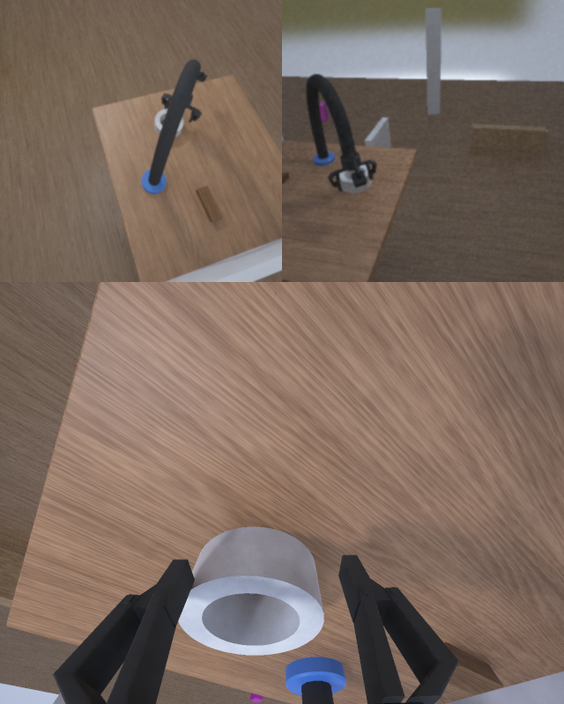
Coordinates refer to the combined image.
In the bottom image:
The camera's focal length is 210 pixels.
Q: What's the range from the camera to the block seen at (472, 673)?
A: 27.2 centimetres.
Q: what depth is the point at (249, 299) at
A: 10.1 centimetres.
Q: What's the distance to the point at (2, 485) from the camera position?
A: 111.1 centimetres.
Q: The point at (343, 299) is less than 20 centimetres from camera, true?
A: Yes.
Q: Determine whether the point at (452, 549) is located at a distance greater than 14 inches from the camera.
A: No.
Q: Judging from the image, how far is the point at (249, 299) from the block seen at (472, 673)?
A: 45.5 centimetres.
